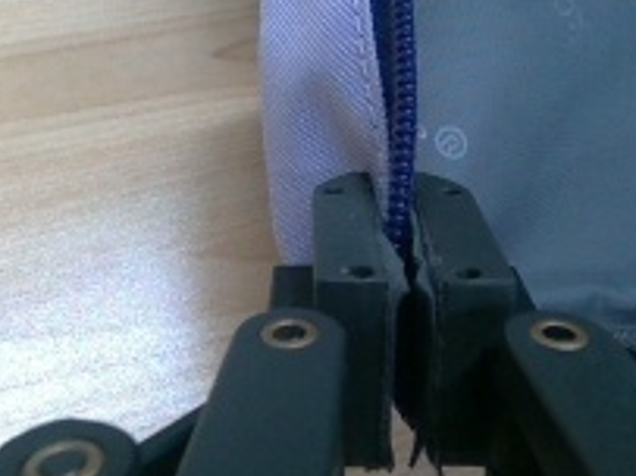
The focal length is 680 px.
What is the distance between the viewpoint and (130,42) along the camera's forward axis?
0.596ft

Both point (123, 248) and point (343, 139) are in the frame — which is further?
point (123, 248)

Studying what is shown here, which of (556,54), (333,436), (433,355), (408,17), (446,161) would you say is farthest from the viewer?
(556,54)

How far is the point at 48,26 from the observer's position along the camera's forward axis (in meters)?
0.18

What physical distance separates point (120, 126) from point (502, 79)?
11.1cm

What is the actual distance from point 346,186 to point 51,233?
79 mm

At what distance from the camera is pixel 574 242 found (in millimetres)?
190

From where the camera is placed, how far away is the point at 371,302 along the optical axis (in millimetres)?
84

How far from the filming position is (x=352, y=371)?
8.6 cm

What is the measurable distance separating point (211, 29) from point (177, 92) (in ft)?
0.08

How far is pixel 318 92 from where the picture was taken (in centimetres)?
11.7

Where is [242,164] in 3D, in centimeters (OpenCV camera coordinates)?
(-1.9, -1.9, 17.7)

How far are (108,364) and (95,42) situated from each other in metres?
0.09

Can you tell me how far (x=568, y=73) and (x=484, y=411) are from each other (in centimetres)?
15.7

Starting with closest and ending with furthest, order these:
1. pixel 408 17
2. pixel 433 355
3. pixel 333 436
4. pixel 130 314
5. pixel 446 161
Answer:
1. pixel 333 436
2. pixel 433 355
3. pixel 408 17
4. pixel 130 314
5. pixel 446 161

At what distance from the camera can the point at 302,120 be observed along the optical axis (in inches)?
4.78

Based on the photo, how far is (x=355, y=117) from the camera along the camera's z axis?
11.1cm

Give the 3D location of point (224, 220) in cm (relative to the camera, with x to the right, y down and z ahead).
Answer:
(-2.3, -0.4, 16.9)

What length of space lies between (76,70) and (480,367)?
135 mm

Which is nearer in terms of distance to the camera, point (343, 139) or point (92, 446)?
point (92, 446)

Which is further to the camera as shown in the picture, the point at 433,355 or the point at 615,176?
the point at 615,176

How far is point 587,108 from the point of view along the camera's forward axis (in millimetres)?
210

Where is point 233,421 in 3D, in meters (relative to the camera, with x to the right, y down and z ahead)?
(-0.008, 0.017, 0.063)
